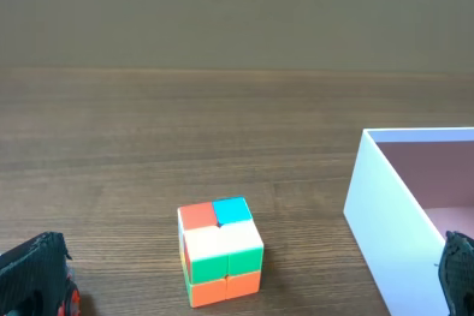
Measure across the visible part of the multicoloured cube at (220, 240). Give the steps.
True size ≈ 6.9 cm
Opposite edges: (213, 200), (230, 298)
Size in pixels = √((230 - 213)² + (298 - 200)²) = 99 px
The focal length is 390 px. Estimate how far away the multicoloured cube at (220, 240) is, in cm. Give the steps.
Depth = focal length · true size / size in pixels = 390 · 6.9 / 99 = 27.2 cm
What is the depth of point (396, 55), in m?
0.653
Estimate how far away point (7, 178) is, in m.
0.367
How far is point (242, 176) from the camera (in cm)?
39.5
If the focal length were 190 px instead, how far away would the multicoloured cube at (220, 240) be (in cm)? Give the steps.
Depth = focal length · true size / size in pixels = 190 · 6.9 / 99 = 13.2 cm
